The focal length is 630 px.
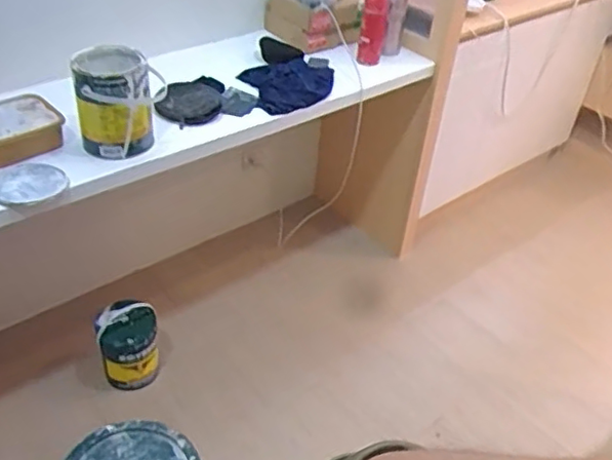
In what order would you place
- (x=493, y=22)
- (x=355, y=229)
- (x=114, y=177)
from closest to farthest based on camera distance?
1. (x=114, y=177)
2. (x=493, y=22)
3. (x=355, y=229)

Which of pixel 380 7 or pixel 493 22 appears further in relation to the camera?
pixel 493 22

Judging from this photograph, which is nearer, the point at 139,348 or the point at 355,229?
the point at 139,348

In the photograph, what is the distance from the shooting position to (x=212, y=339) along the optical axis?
195.4 cm

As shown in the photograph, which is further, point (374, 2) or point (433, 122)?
point (433, 122)

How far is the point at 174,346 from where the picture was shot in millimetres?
1926

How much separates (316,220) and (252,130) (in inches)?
34.29

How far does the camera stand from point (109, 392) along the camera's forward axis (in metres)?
1.917

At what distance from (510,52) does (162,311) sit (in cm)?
150.7

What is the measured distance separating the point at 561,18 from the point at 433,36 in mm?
781

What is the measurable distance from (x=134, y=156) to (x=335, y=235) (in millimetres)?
1157

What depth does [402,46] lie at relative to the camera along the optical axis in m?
1.971

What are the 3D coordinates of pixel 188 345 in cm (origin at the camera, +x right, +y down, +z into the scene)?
(-36.4, 35.6, 194.9)

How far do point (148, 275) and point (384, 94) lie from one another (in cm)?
105.4

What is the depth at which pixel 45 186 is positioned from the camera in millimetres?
1309

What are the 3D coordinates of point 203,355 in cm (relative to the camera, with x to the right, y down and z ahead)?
(-31.3, 38.3, 192.7)

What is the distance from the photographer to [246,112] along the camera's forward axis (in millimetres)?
1655

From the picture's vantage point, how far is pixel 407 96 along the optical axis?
6.714 ft

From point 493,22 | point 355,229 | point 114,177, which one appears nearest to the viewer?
point 114,177

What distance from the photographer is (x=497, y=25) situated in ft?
7.122

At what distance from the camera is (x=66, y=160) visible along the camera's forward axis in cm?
139.8

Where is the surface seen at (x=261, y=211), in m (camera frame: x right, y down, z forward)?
(-0.185, -0.080, 2.651)

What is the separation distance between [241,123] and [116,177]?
0.351m
